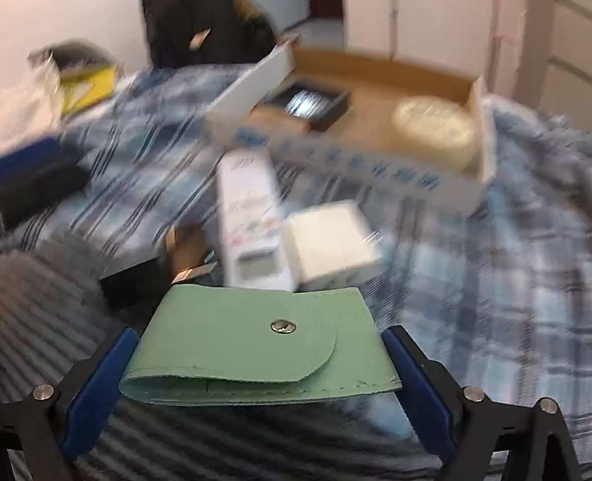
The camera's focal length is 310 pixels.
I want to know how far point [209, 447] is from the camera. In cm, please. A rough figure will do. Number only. 10
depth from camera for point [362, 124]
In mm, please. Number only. 283
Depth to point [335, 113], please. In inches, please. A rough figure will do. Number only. 11
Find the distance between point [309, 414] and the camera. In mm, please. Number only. 117
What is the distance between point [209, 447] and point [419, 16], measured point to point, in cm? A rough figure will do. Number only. 170
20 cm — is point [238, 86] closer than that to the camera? No.
